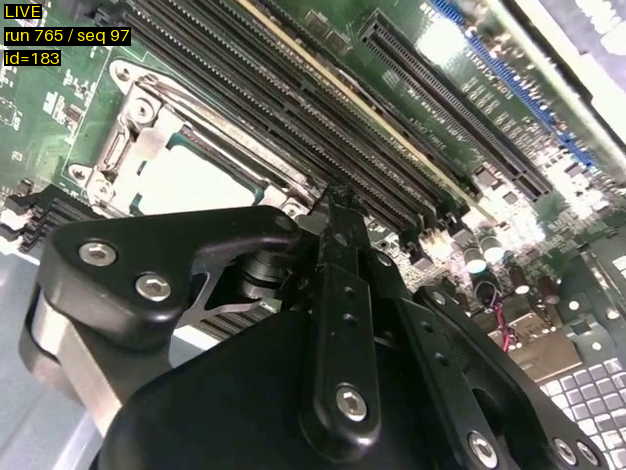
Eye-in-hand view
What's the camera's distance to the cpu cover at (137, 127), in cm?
14.9
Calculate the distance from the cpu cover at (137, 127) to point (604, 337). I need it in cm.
20.7
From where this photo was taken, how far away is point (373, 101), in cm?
13.7
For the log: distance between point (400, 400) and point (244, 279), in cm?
5.2
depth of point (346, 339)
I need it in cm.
7.6
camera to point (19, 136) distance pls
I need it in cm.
16.2
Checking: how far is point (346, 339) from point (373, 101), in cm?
9.2
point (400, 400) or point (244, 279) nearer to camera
point (400, 400)
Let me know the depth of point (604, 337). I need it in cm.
15.9
